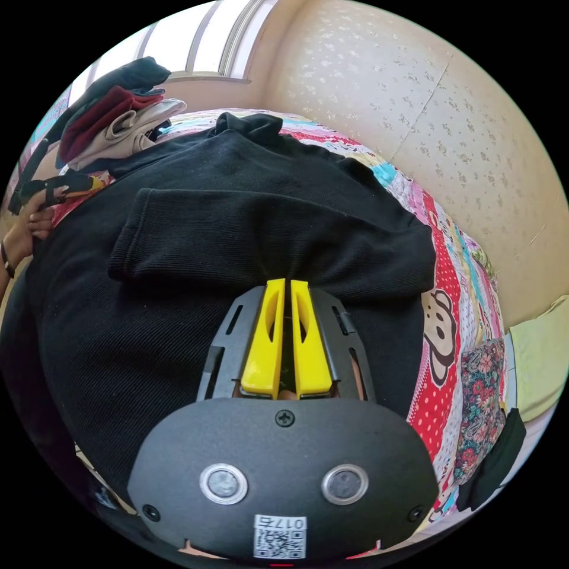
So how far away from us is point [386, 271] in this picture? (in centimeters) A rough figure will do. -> 20cm
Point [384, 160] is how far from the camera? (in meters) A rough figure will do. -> 0.90m
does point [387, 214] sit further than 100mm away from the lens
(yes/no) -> yes
